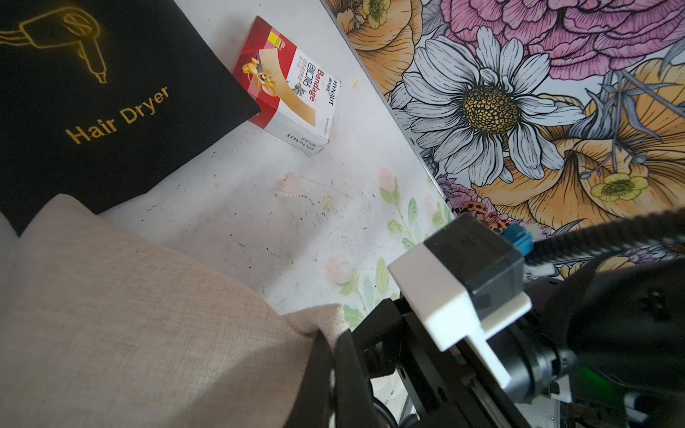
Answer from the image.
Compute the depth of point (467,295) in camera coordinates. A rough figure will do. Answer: 9 cm.
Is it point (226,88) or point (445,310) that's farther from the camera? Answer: Point (226,88).
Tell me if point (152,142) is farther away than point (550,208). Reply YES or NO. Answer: NO.
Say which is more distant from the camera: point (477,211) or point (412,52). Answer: Point (477,211).
